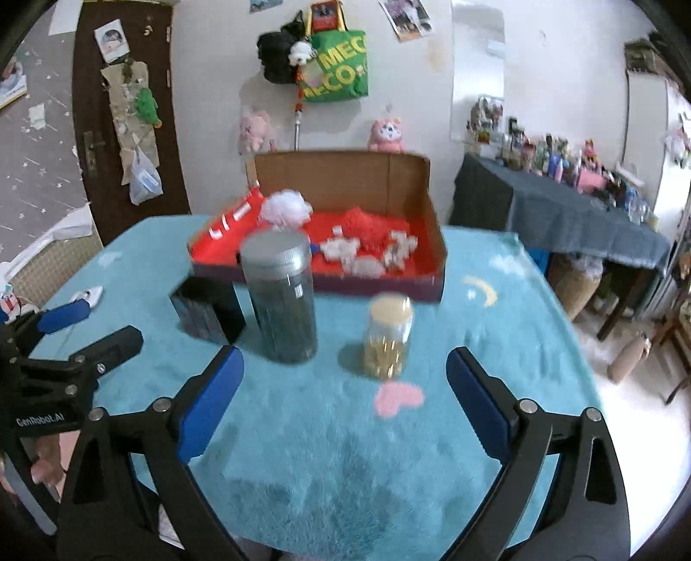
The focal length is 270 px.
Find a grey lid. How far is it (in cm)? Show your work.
Pixel: (270, 254)
Opposite edges: (240, 256), (310, 253)
Apparent size = sqrt((310 - 240)^2 + (256 - 253)^2) = 70 px
Physical size ≈ 5.4 cm
Depth = focal length * physical size / apparent size = 270 * 5.4 / 70 = 20.8 cm
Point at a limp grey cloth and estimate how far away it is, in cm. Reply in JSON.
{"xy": [548, 215], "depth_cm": 70.0}
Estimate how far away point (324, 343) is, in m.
0.285
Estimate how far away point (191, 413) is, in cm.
6.3
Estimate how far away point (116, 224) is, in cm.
105.8
